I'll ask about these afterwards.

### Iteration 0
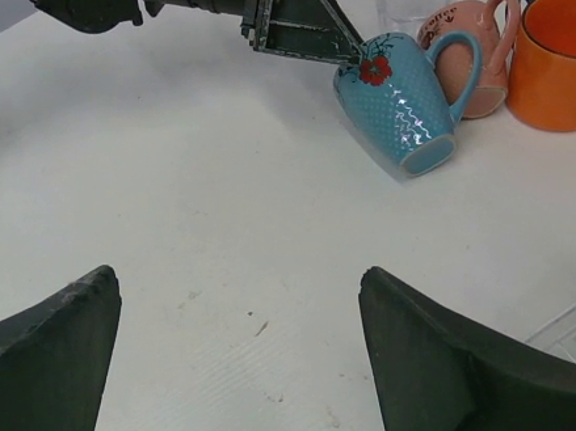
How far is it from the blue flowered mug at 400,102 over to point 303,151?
112 mm
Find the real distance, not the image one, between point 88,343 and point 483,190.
387 mm
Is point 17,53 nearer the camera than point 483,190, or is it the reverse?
point 483,190
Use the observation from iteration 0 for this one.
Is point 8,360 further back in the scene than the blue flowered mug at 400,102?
no
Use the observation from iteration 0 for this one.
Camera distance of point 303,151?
492 mm

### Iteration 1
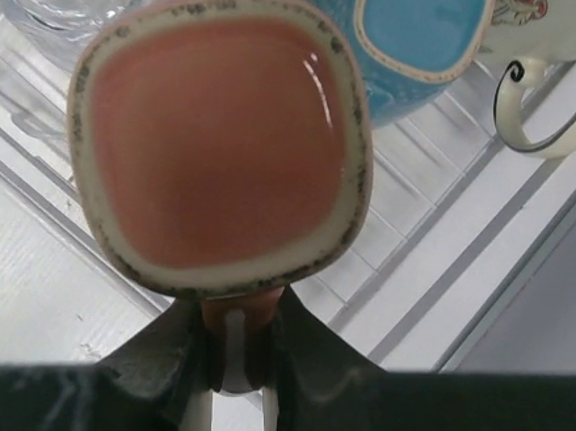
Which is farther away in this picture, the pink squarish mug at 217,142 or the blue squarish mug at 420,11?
the blue squarish mug
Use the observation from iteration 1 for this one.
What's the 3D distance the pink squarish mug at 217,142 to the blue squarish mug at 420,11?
142 mm
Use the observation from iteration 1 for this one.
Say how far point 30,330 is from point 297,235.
306 mm
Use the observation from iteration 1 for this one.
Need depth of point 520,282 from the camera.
381 mm
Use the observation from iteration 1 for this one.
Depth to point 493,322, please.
380 mm
